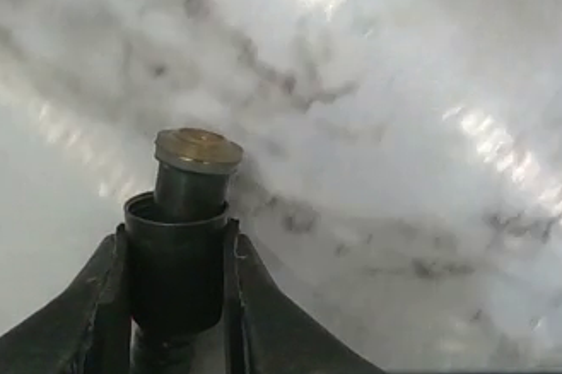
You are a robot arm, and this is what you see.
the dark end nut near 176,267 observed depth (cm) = 14
